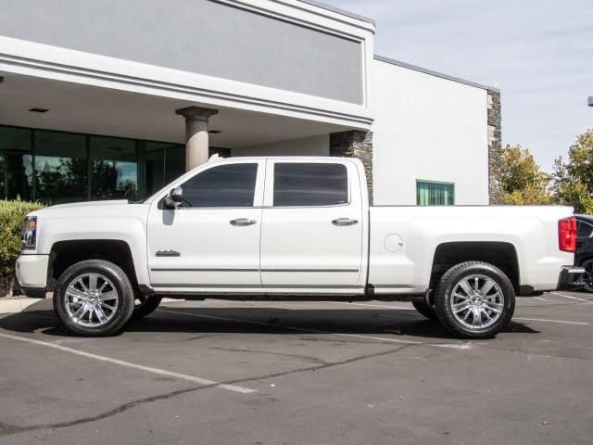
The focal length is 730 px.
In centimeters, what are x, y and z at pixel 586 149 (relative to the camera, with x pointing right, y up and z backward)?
(2510, 628, -6306)

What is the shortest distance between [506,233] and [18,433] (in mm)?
5761

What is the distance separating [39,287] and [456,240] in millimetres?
4908

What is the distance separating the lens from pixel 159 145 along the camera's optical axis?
899 inches

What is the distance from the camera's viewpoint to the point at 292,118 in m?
18.6

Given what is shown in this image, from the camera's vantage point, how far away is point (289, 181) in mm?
8812

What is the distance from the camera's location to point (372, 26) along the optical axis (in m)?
20.5

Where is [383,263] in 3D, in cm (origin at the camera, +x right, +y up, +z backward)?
(101, -48, -850)

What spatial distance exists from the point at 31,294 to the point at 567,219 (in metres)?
6.38

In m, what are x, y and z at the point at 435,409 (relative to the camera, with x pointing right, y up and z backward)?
(1.02, -1.37, -5.36)

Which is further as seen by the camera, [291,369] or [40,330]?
[40,330]

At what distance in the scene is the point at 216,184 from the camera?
8.80m

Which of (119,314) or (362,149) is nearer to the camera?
(119,314)

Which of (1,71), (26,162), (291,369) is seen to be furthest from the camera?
(26,162)

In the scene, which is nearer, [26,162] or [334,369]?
[334,369]

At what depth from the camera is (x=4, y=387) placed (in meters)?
6.00

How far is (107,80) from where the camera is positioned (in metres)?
15.0

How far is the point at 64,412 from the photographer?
206 inches

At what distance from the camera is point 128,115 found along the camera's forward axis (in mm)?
18266

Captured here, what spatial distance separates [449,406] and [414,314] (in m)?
5.94

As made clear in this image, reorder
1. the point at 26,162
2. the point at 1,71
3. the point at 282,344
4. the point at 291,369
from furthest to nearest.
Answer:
1. the point at 26,162
2. the point at 1,71
3. the point at 282,344
4. the point at 291,369

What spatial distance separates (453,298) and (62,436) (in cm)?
505

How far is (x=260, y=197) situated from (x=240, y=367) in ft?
8.26
